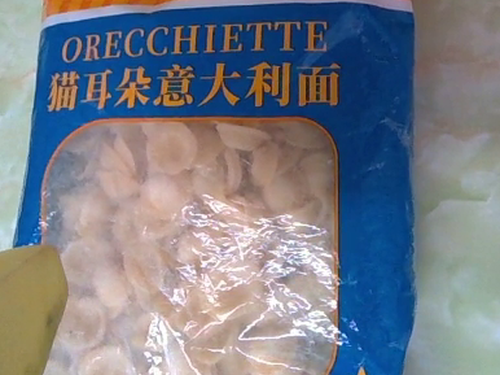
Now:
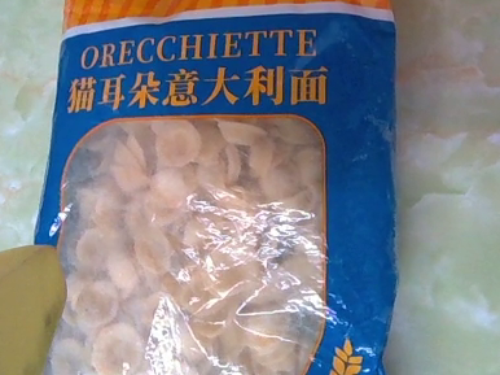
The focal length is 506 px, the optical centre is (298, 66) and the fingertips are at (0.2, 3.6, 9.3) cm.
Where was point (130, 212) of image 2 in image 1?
[118, 223]
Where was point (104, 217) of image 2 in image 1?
[89, 228]
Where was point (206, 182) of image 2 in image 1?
[203, 192]
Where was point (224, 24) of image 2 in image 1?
[223, 13]
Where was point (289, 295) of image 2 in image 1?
[296, 319]
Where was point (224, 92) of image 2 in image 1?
[223, 92]
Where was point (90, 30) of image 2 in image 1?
[71, 19]
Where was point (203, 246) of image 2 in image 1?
[200, 264]
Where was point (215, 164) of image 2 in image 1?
[213, 171]
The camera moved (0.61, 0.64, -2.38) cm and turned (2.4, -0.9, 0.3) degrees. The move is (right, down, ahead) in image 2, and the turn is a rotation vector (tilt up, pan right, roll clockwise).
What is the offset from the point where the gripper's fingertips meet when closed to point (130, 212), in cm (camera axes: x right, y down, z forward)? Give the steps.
Match in image 1: (118, 223)
Lens distortion: small
Corrected for the turn = (118, 223) rotated by (-2.4, 0.9, -0.3) degrees = (125, 247)
Shift in y = 247 - 212 = 35 px
Pixels from centre = 247 - 66 = 181 px
Depth = (focal length · move down - pixels from centre · move ahead) / shift = (506 · 0.64 - 181 · (-2.38)) / 35 = (323.84 - (-430.78)) / 35 = 754.62 / 35 = 21.6 cm
Right of the camera = (x - centre x) · depth / focal length = (130 - 298) · 21.6 / 506 = -7.2 cm
Down from the camera = (y - centre y) · depth / focal length = (212 - 66) · 21.6 / 506 = 6.2 cm
From the fingertips = (right, down, depth) - fingertips = (-7.2, 6.2, 21.6) - (0.2, 3.6, 9.3) = (-7.4, 2.6, 12.3) cm
Is that point where the fingertips would close? no
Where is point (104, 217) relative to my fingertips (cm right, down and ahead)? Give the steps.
Match in image 1: (89, 228)
Lens distortion: small
Corrected for the turn = (89, 228) rotated by (-2.4, 0.9, -0.3) degrees = (96, 252)
Shift in y = 252 - 217 = 35 px
Pixels from centre = 252 - 66 = 186 px
Depth = (focal length · move down - pixels from centre · move ahead) / shift = (506 · 0.64 - 186 · (-2.38)) / 35 = (323.84 - (-442.68)) / 35 = 766.52 / 35 = 21.9 cm
Right of the camera = (x - centre x) · depth / focal length = (104 - 298) · 21.9 / 506 = -8.4 cm
Down from the camera = (y - centre y) · depth / focal length = (217 - 66) · 21.9 / 506 = 6.5 cm
From the fingertips = (right, down, depth) - fingertips = (-8.4, 6.5, 21.9) - (0.2, 3.6, 9.3) = (-8.6, 2.9, 12.6) cm
Is that point where the fingertips would close? no
